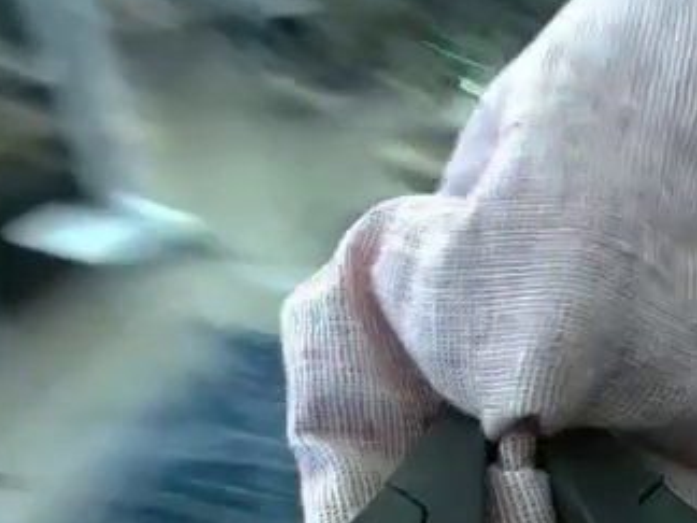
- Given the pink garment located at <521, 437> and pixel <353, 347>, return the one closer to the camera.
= pink garment located at <521, 437>
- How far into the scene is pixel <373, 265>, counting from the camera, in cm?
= 11.4
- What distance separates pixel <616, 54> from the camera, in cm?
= 11.0
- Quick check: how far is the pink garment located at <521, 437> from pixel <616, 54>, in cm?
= 6.5
